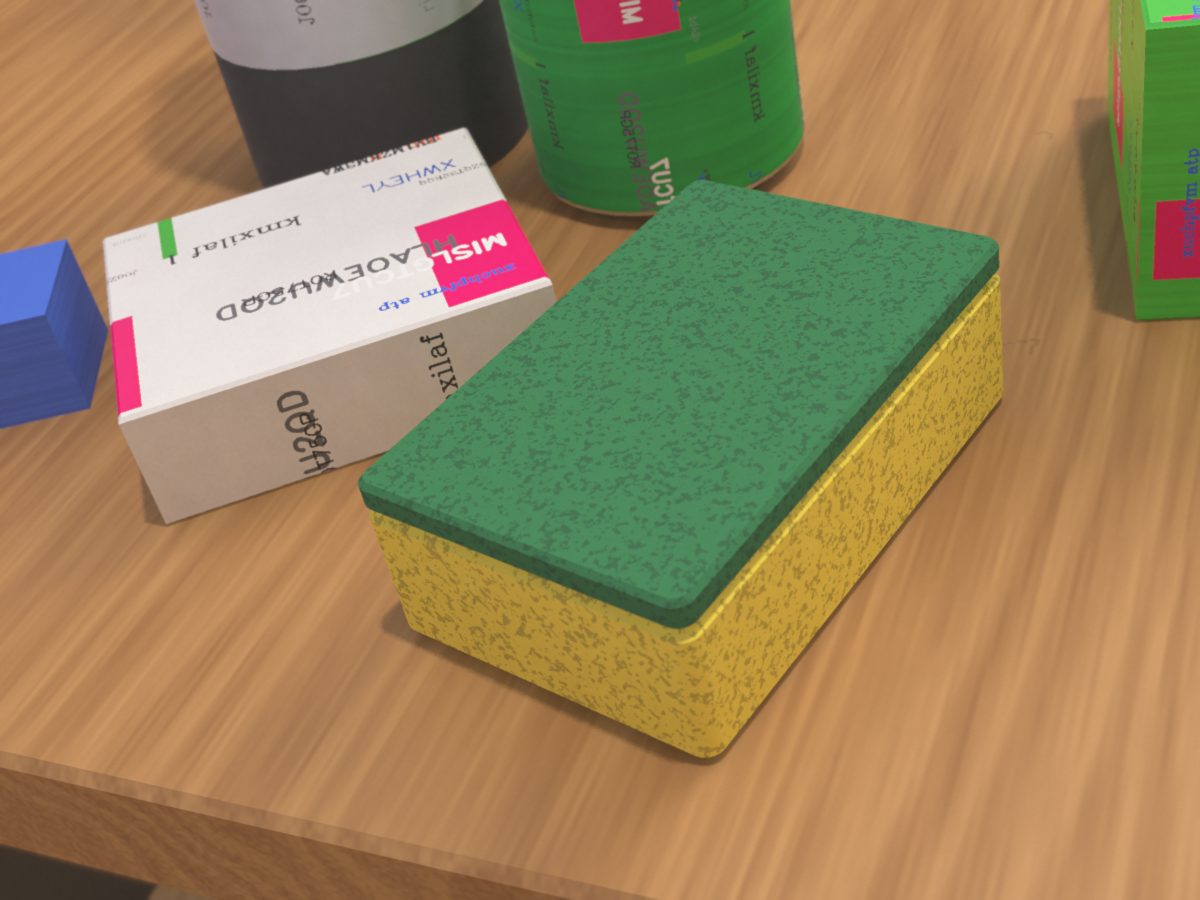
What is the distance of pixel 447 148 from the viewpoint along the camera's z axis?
35.8cm

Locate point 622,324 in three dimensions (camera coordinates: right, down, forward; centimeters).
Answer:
(0.4, -2.2, 27.5)

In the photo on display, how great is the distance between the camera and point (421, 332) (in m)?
0.304

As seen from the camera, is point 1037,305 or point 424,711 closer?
point 424,711

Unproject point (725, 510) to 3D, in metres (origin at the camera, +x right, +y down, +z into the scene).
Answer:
(0.019, 0.009, 0.233)

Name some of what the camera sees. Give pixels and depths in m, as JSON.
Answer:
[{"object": "box", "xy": [312, 319], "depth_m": 0.311}]

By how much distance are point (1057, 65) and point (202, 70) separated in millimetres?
258

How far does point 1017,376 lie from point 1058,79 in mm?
120

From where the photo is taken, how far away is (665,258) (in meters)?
0.290

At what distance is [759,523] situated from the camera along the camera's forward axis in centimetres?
23.0

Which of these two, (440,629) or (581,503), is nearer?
(581,503)

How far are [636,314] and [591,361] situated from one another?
0.048 ft

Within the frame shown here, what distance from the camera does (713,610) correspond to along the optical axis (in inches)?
8.95

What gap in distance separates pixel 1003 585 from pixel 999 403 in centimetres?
4.8

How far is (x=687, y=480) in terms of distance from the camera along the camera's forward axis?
0.239 m

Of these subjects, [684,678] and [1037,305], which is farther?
[1037,305]

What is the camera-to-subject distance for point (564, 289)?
354 millimetres

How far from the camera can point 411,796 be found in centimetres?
24.7
